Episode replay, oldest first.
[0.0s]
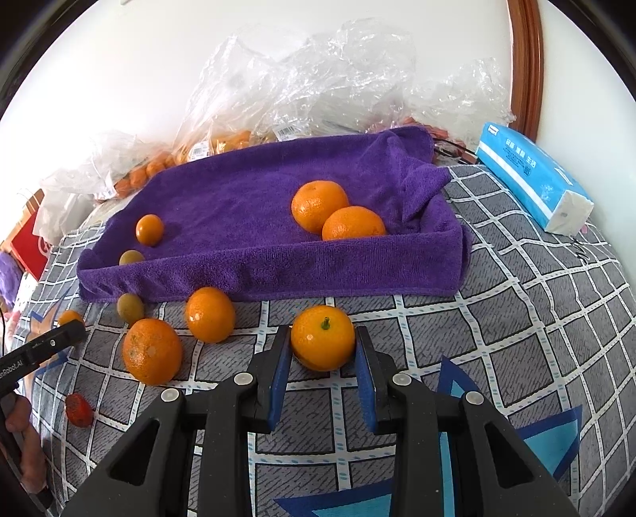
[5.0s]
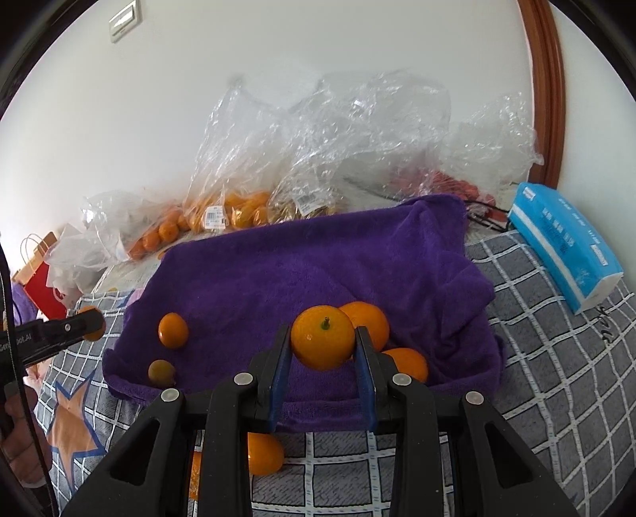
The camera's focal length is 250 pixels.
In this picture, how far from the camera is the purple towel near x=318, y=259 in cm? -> 26.6cm.
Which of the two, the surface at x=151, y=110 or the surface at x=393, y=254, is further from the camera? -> The surface at x=151, y=110.
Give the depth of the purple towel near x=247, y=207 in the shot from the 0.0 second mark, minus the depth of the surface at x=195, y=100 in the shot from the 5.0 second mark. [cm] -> -7.8cm.
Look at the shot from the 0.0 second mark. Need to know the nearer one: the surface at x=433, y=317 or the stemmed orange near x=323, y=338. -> The stemmed orange near x=323, y=338.
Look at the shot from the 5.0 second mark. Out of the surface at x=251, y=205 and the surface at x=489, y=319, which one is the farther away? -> The surface at x=251, y=205.
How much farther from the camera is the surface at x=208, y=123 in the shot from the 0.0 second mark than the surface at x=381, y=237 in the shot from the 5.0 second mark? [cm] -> 6.2cm.
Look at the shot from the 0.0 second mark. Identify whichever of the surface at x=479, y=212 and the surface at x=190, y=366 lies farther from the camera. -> The surface at x=479, y=212.
